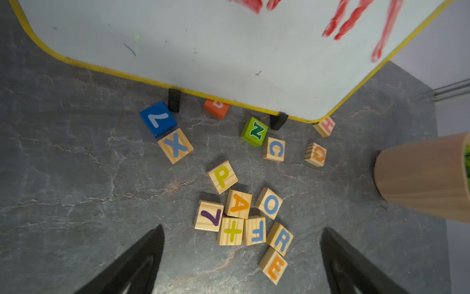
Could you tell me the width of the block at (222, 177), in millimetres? Approximately 30 mm.
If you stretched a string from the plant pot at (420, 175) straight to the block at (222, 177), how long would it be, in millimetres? My estimate is 317 mm.
